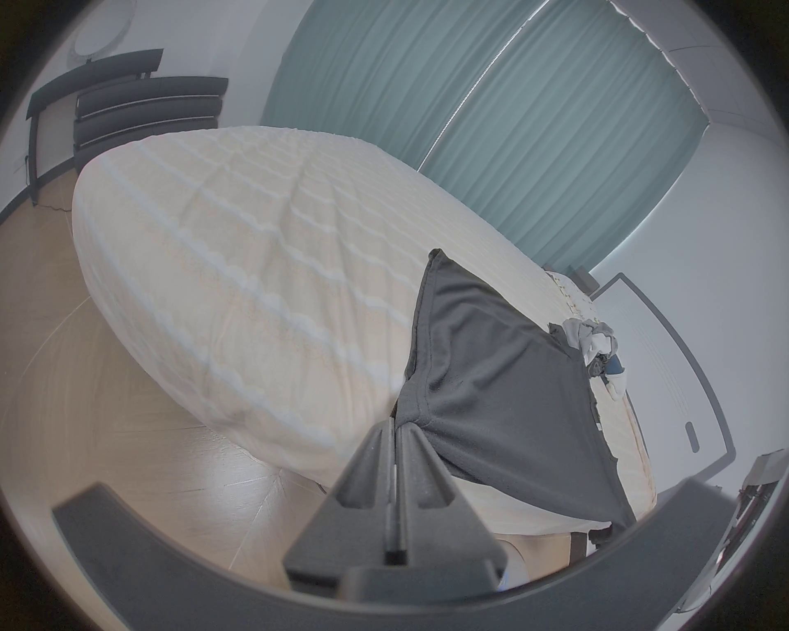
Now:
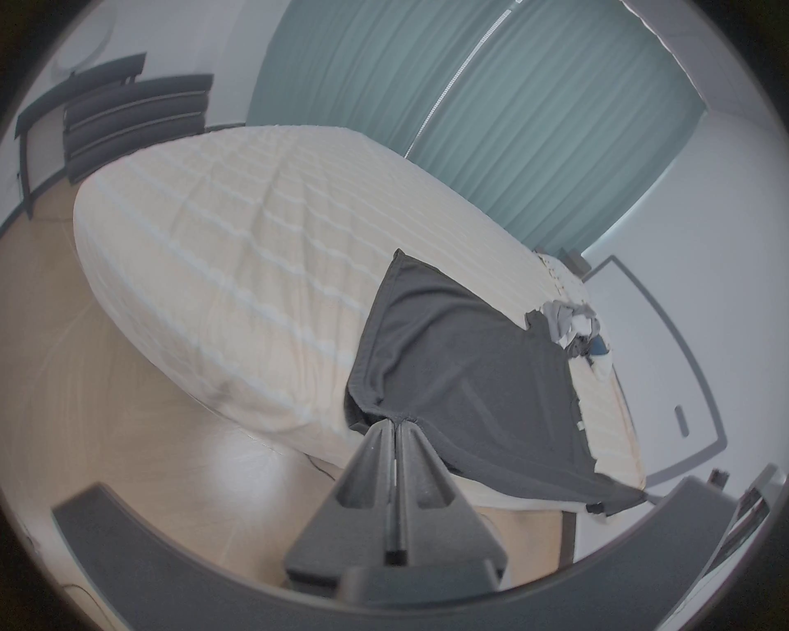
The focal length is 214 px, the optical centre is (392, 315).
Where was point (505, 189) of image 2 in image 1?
[515, 207]
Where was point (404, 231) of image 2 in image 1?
[434, 242]
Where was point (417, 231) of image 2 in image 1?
[445, 243]
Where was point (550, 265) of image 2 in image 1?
[560, 282]
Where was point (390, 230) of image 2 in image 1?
[421, 240]
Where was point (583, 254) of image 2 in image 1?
[591, 272]
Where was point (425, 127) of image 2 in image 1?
[439, 142]
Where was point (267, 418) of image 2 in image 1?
[294, 455]
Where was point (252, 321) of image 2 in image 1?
[282, 335]
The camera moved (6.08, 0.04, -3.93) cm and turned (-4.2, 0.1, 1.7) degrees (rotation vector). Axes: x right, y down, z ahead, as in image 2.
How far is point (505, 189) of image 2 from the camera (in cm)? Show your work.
Same point in image 1: (515, 207)
Lens distortion: too large to triangulate
Depth ~ 136.6 cm
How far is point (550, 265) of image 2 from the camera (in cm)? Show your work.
Same point in image 1: (560, 282)
Lens distortion: too large to triangulate
Depth ~ 126.3 cm
